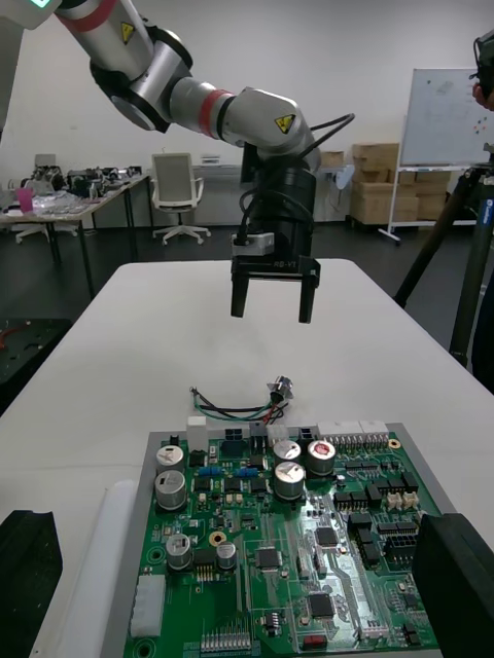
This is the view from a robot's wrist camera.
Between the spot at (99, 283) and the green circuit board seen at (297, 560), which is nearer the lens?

The green circuit board seen at (297, 560) is closest.

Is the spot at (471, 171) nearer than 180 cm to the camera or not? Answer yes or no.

Yes

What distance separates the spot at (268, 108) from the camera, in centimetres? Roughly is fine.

About 50 cm.

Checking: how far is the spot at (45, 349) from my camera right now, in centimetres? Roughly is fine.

It's 202 cm away.

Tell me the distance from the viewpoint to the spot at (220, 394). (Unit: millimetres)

The spot at (220, 394) sits about 596 mm away.

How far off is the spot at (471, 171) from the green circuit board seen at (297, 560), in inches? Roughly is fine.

Roughly 44 in in a straight line.

